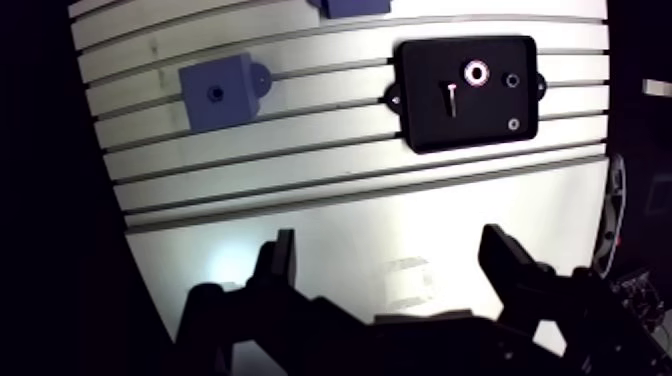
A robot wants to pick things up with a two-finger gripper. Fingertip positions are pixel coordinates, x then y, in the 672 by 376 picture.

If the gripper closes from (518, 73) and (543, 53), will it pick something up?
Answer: Yes

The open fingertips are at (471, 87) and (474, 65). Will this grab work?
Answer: No

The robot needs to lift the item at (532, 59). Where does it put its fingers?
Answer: [[469, 29], [471, 50]]

